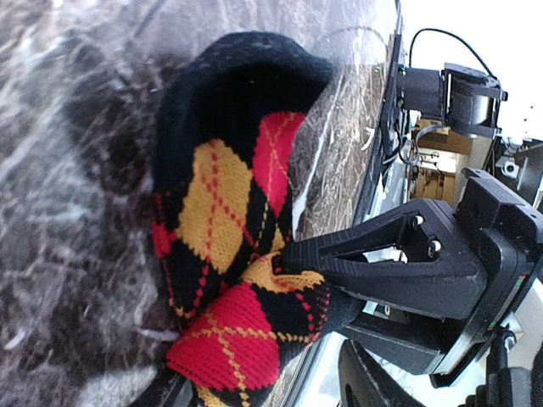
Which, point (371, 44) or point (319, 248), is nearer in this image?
point (319, 248)

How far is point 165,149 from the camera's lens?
72 millimetres

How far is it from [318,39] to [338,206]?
0.121 m

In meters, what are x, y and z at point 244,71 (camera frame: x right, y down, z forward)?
(-0.006, -0.043, 0.088)

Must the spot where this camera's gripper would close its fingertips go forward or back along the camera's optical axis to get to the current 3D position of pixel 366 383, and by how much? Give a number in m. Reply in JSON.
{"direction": "back", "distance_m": 0.029}

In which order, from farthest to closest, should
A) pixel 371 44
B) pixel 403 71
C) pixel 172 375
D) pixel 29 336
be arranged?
pixel 403 71 > pixel 371 44 > pixel 172 375 > pixel 29 336

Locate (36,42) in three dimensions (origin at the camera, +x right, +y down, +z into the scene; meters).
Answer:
(-0.043, -0.031, 0.037)

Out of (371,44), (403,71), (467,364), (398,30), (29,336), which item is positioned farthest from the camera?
(398,30)

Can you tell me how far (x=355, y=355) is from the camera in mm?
78

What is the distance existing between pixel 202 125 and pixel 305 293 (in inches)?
2.55

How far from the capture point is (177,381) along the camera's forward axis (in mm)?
69

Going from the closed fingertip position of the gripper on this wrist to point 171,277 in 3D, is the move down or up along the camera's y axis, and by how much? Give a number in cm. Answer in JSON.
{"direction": "up", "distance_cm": 3.3}

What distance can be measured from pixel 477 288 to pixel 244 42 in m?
0.115

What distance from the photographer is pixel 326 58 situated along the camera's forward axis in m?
0.149

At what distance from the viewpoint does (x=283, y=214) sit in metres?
0.128

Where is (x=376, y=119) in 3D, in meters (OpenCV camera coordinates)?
(0.121, -0.091, 0.290)

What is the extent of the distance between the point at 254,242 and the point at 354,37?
6.98 inches

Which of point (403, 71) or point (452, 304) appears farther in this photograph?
point (403, 71)

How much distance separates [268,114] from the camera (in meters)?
0.103

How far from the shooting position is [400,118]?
0.362m

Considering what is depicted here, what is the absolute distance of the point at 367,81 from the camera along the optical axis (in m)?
0.238

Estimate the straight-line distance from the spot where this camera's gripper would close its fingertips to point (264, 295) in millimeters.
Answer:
24

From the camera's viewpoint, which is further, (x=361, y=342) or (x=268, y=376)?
(x=361, y=342)

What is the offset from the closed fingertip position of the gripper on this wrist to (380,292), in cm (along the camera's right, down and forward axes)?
(4.0, -2.2, 0.4)

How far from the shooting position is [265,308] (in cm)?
8.8

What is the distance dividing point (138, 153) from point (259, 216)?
5.7 cm
